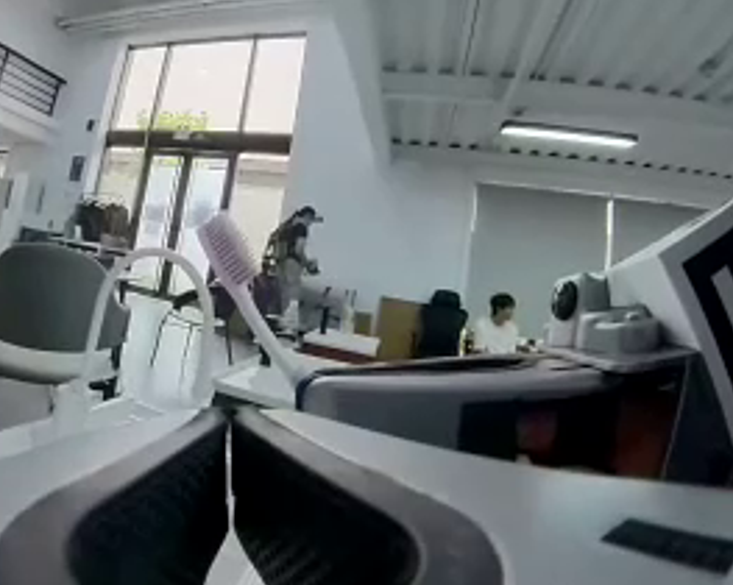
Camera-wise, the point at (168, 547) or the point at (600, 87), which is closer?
point at (168, 547)

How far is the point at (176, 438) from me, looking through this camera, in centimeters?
8.9

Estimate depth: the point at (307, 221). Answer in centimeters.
504.7

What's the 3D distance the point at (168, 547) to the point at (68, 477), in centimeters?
2.8

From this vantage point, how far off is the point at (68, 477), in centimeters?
6.3

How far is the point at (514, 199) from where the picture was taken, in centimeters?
528.7

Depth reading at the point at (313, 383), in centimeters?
17.3

